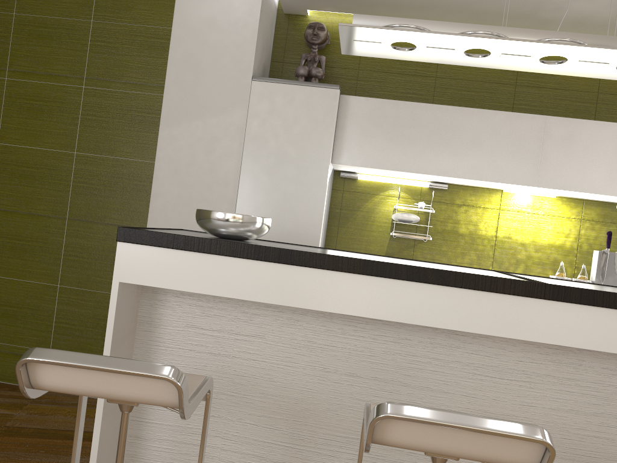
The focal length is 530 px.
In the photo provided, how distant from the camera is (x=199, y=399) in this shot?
1.45 m

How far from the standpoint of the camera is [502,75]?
3539mm

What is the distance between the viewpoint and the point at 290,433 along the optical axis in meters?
2.04

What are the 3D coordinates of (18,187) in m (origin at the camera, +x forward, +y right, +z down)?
(3.38, -1.83, -0.28)

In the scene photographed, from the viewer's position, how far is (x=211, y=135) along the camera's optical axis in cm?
326

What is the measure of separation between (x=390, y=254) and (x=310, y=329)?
65.8 inches

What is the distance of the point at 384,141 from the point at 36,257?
229 cm

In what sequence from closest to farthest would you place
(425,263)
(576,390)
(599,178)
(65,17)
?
1. (576,390)
2. (425,263)
3. (599,178)
4. (65,17)

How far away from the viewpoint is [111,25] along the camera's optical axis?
3.32 metres

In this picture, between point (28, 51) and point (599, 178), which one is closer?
point (599, 178)

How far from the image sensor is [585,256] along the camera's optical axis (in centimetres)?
348

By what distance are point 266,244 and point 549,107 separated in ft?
7.87

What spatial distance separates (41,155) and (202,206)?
1089 millimetres

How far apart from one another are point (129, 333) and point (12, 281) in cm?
178

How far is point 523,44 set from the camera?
1965 mm

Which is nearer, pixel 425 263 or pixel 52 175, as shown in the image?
pixel 425 263

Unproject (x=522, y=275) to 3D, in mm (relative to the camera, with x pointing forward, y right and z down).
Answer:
(2343, 937, 192)

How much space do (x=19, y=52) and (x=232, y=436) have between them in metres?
2.79

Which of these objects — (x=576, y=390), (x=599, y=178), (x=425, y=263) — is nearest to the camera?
(x=576, y=390)

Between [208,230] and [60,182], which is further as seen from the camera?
[60,182]

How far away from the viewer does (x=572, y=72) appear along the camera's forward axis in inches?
86.3

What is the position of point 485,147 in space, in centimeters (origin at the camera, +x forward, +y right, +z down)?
(322, 107, -51)

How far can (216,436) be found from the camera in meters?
2.07
